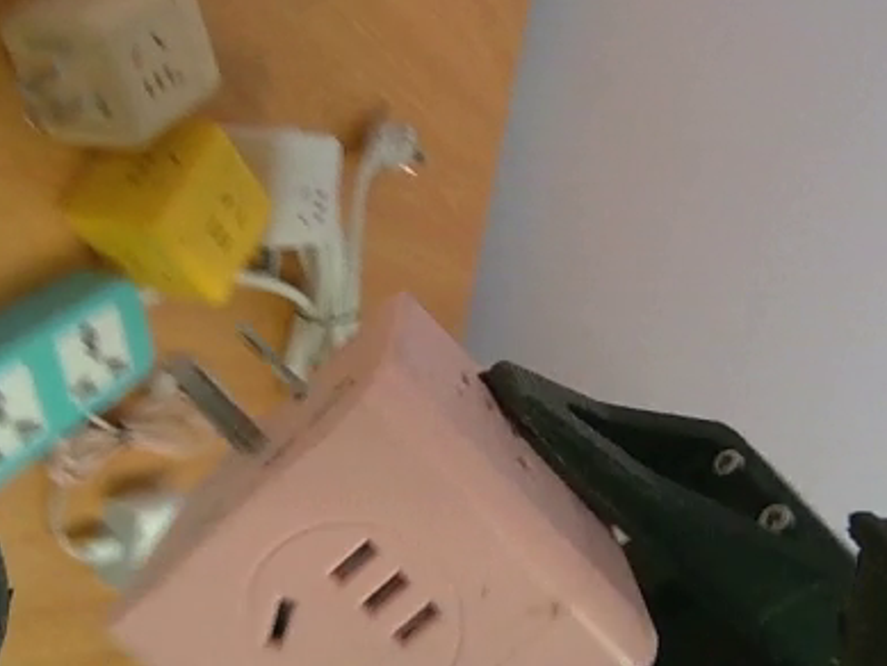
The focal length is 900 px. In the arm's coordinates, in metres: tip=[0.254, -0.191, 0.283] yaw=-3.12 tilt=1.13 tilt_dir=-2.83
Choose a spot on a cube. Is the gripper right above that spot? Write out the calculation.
Cube: pixel (110, 51)
Where the gripper would land: left of the picture
Gap right in the picture ≈ 0.172 m
Gap up in the picture ≈ 0.059 m
Picture right, in the arm's axes = (cos(yaw), sin(yaw)) = (cos(-3.12), sin(-3.12)) = (-1.000, -0.022)
Picture up, in the arm's axes = (-sin(yaw), cos(yaw)) = (0.022, -1.000)
Move = gap right × picture right + gap up × picture up = 0.172 × (-1.000, -0.022) + 0.059 × (0.022, -1.000) = (-0.171, -0.063) m
Goal = tip + move = (0.254, -0.191) + (-0.171, -0.063) = (0.083, -0.254) m
Distance to move = √((-0.171)² + (-0.063)²) = 0.182 m
Lined up (within 0.02 m)? 0.182 ≥ 0.02, so no
